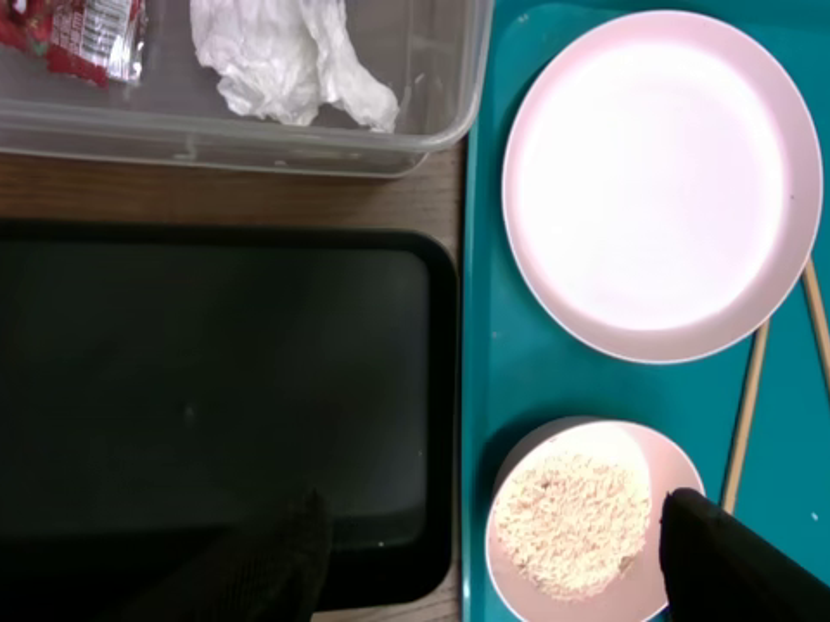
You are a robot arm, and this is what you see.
Input: If the red wrapper were slid straight up to the top edge of the photo, would it still be in the left half?
Output: yes
Input: If this photo were rotated 180 degrees, which side would the white plate located at (663, 161) be on, right or left?
Output: left
Input: If the wrist camera were remounted upside down, on which side of the red wrapper would the gripper show up in its photos, left or right?
Output: left
Input: To hold on to the white plate located at (663, 161) with a single half-width crop, which side should I cut away, right or left?
Output: left
